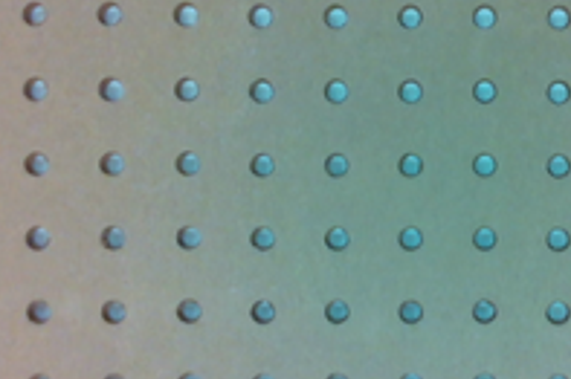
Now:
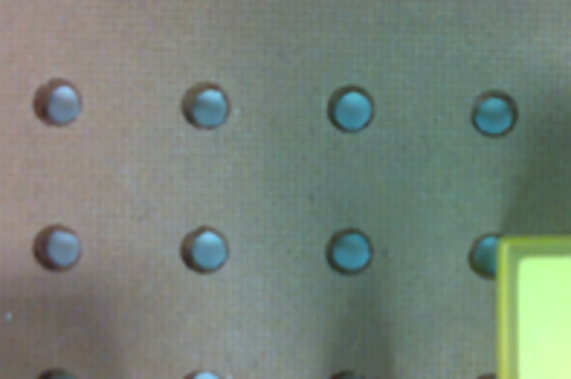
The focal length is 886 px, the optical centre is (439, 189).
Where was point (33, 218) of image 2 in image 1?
out of view
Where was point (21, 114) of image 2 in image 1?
out of view
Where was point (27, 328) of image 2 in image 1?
out of view
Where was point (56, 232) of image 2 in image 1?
out of view
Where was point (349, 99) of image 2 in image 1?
out of view
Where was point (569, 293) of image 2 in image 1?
out of view
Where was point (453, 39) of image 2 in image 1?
out of view
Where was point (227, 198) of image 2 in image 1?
out of view
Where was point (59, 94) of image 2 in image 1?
out of view
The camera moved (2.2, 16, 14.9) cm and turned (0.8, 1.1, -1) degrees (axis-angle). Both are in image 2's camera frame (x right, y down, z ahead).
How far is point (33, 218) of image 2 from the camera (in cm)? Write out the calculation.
Match in image 1: out of view, so can't triangulate
Depth by eye ~ 15.4 cm
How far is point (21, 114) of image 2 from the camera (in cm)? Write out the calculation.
Match in image 1: out of view, so can't triangulate
Depth by eye ~ 15.3 cm
